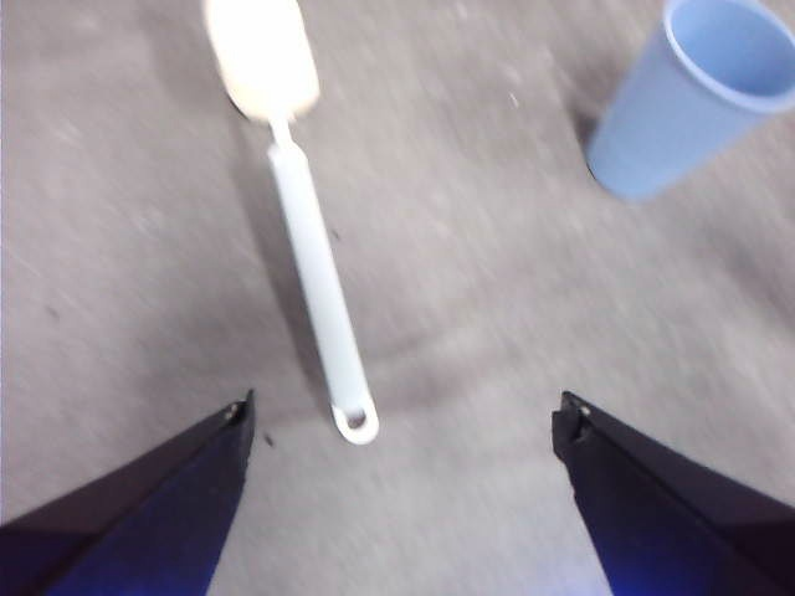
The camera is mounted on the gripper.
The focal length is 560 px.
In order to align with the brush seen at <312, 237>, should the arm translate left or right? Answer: left
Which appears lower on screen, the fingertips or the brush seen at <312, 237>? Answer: the fingertips
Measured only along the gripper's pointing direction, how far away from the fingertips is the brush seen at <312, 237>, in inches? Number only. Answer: 6.9
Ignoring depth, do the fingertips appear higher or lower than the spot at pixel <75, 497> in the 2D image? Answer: higher
